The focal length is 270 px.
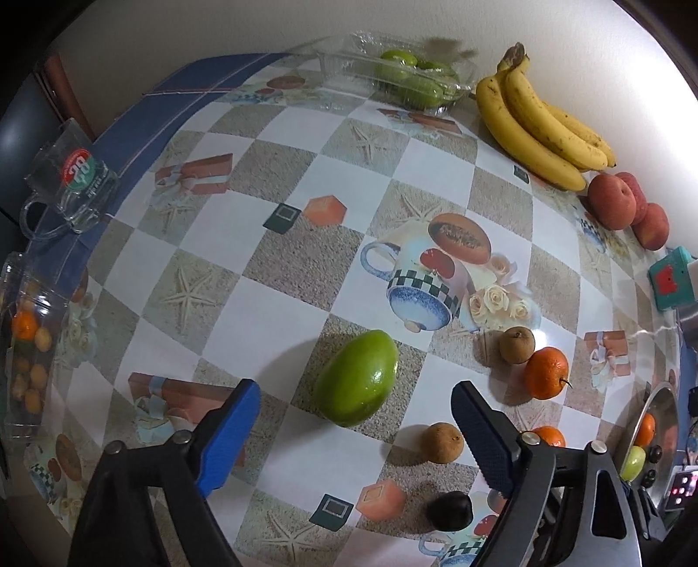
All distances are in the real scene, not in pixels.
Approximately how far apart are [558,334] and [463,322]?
0.095m

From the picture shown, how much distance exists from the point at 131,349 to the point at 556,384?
0.992 ft

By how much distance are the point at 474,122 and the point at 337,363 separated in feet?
1.057

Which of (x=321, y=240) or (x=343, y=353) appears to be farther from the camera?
(x=321, y=240)

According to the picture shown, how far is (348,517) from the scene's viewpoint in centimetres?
13.0

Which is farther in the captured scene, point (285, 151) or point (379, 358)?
point (285, 151)

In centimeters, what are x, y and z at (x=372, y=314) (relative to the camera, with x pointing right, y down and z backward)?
(1.2, 0.5, -17.0)

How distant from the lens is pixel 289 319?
6.53 inches

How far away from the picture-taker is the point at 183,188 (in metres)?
0.191

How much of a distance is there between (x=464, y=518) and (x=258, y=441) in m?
0.136

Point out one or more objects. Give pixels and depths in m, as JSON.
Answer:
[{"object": "counter", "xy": [279, 271], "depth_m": 0.174}]

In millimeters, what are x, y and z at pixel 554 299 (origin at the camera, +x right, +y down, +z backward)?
(171, -6, -181)

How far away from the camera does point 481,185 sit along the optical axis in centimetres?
20.7

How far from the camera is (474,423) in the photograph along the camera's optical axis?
0.088m

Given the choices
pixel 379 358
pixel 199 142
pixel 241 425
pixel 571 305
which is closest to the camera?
pixel 241 425

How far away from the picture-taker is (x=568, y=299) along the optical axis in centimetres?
18.2

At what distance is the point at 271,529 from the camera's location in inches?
4.86

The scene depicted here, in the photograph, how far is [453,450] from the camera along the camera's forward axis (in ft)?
0.417
